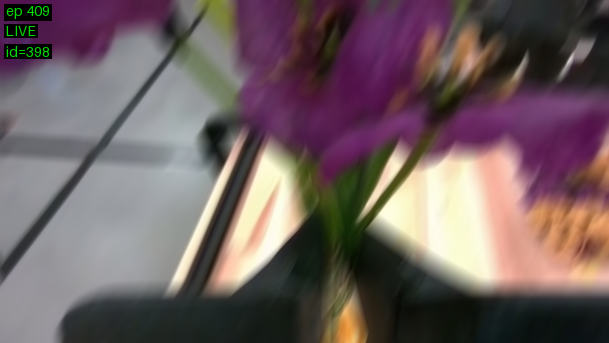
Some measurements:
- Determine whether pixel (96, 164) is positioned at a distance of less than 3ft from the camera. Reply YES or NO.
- NO
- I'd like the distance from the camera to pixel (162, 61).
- The estimated depth of pixel (162, 61) from the camera is 7.9ft.
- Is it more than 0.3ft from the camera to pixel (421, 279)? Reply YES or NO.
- NO
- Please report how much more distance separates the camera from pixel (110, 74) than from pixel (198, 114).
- The depth of pixel (110, 74) exceeds that of pixel (198, 114) by 1.4ft.
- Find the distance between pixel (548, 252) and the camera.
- In camera coordinates, pixel (548, 252) has a depth of 1.1ft.
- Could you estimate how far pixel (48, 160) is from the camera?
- Looking through the camera, pixel (48, 160) is about 5.9ft away.
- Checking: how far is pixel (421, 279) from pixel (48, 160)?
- The straight-line distance between pixel (421, 279) and pixel (48, 160) is 7.7ft.
